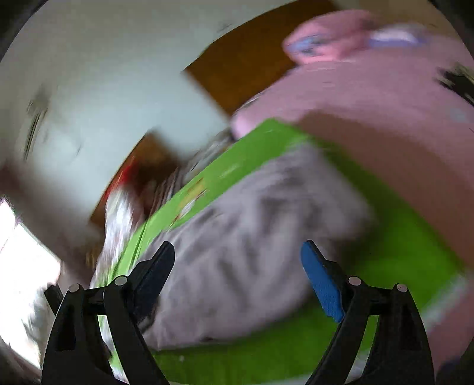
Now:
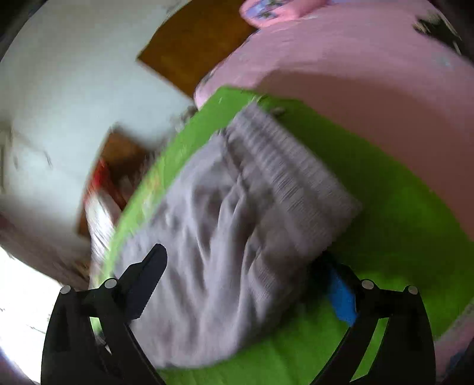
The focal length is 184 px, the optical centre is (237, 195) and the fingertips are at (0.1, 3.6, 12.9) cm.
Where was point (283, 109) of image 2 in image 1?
[329, 150]
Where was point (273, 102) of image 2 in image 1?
[320, 142]
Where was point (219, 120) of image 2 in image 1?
[271, 147]
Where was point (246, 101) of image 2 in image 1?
[293, 136]
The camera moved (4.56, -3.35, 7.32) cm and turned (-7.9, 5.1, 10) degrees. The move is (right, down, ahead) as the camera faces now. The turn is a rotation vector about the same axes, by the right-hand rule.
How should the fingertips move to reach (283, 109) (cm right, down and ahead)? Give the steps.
Match in image 1: (329, 150)
Lens distortion: too large to triangulate
Depth ~ 19.7 cm
Right of the camera ~ 5.4 cm
Down from the camera ~ -10.2 cm
From the fingertips = (right, down, depth) - fingertips = (5.4, -10.2, 19.7) - (0.1, 3.6, 12.9) = (5.3, -13.8, 6.8) cm
Between the fingers? no
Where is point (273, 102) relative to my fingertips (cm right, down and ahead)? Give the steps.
Match in image 1: (320, 142)
Lens distortion: too large to triangulate
Depth ~ 22.0 cm
Right of the camera ~ 4.9 cm
Down from the camera ~ -12.4 cm
From the fingertips = (right, down, depth) - fingertips = (4.9, -12.4, 22.0) - (0.1, 3.6, 12.9) = (4.8, -16.0, 9.1) cm
Between the fingers? no
